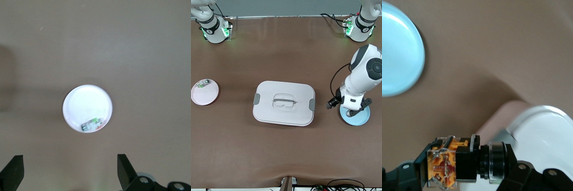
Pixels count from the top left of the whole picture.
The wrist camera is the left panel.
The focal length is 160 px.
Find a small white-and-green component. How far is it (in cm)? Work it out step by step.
Position in the image: (92, 122)
Endpoints: (82, 129), (102, 120)
Apparent size = sqrt((102 - 82)^2 + (129 - 120)^2) = 22 px
Real size ≈ 8.5 cm
Depth = focal length * real size / apparent size = 160 * 8.5 / 22 = 61.8 cm
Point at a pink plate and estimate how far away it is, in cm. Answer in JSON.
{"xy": [88, 108], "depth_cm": 61.2}
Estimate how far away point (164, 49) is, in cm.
57.1
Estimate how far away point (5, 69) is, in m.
0.596
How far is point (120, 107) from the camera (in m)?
0.615
